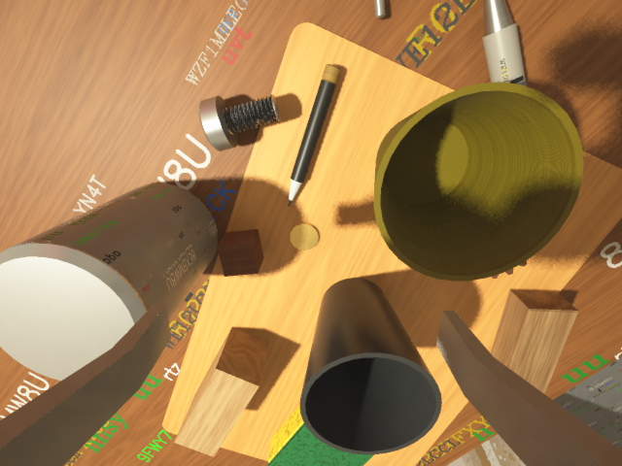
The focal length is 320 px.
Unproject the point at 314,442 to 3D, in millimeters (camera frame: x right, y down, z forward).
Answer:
(3, 178, 275)

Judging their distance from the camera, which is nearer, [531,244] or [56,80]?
[531,244]

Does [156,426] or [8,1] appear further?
[156,426]

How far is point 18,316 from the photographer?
0.14 metres

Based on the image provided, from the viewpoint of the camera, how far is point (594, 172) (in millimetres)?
214

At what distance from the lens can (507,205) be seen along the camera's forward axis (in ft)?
0.57

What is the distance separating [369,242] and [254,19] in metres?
0.16

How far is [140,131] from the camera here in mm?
214

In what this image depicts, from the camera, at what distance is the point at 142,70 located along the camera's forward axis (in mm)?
200

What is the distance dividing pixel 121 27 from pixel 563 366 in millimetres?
415

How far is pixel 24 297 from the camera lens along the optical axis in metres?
0.13

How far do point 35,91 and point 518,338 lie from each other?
36.9 centimetres

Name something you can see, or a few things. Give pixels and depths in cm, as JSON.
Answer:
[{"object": "block", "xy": [224, 392], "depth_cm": 23.7}, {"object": "cup", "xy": [365, 386], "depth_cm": 22.2}, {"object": "cube", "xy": [240, 252], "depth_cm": 21.7}, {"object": "pen", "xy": [314, 127], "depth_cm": 19.9}, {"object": "bolt", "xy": [234, 118], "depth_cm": 18.7}, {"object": "coin", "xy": [303, 236], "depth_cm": 23.5}]

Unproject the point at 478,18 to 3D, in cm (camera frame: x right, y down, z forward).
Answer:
(9.6, -12.3, 18.5)

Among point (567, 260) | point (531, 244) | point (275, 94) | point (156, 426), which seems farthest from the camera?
point (156, 426)

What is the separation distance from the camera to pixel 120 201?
7.15 inches

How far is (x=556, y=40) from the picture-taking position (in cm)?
18.8

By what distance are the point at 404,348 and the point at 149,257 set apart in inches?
5.37
